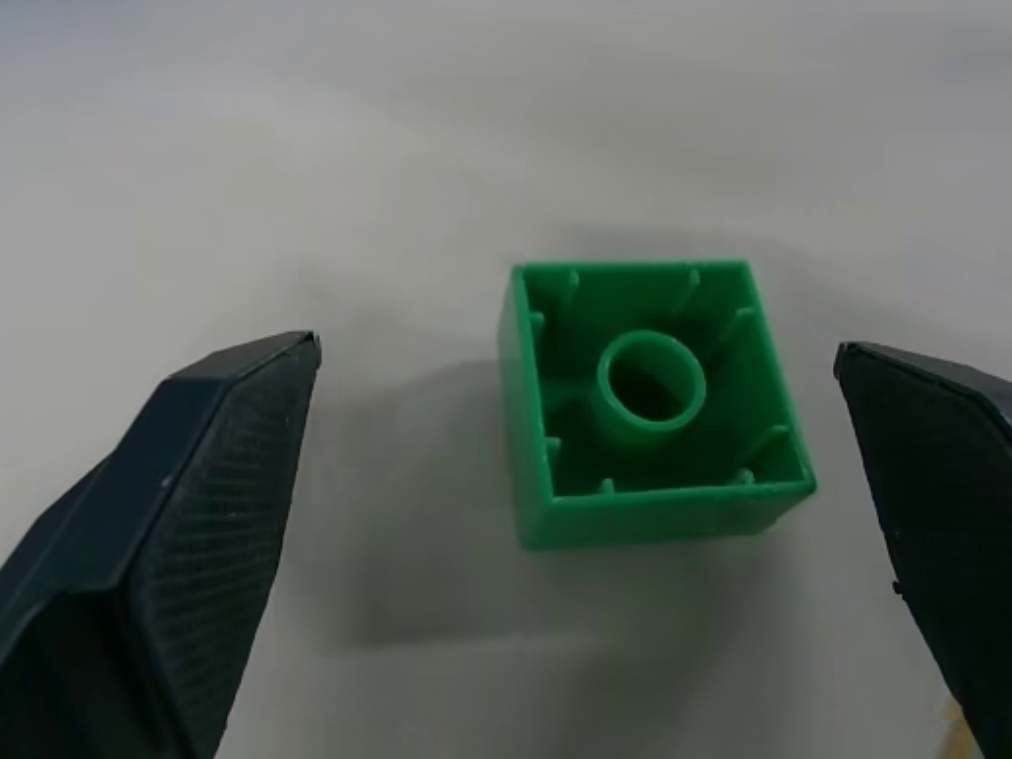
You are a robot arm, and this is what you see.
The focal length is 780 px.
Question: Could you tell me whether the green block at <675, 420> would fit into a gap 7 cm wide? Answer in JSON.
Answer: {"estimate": true}

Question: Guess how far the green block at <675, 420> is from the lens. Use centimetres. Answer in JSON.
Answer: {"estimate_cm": 10.1}

